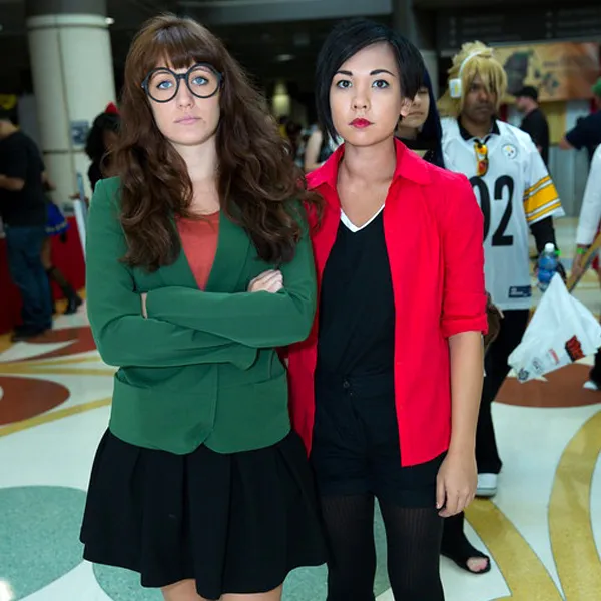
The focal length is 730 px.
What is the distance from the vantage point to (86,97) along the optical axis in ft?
28.2

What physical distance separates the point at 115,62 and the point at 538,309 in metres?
15.9

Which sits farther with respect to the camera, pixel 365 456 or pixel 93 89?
pixel 93 89

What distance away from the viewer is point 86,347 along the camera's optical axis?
566cm

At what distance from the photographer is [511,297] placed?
9.36 ft

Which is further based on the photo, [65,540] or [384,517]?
[65,540]

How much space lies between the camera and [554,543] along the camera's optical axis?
257cm

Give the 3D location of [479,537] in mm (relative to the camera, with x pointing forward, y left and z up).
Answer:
(2645, -644, -853)

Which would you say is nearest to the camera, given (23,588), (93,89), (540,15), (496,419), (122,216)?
(122,216)

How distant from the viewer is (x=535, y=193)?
2.83m

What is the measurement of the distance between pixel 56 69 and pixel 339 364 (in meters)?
8.09

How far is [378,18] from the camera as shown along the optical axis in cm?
1213

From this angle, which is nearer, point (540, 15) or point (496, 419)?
point (496, 419)

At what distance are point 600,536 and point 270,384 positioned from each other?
1747 mm

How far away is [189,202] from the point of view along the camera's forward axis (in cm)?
149

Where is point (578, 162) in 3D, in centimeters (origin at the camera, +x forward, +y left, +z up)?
(1184, -448, 222)

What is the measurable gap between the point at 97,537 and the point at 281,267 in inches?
25.9

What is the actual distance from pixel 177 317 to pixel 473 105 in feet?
5.87

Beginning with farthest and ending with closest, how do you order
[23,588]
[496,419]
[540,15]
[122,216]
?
[540,15] → [496,419] → [23,588] → [122,216]

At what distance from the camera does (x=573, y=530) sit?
266cm

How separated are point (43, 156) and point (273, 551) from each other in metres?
8.51

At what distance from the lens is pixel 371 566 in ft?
5.51

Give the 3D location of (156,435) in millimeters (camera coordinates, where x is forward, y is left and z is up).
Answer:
(1416, 277, -260)
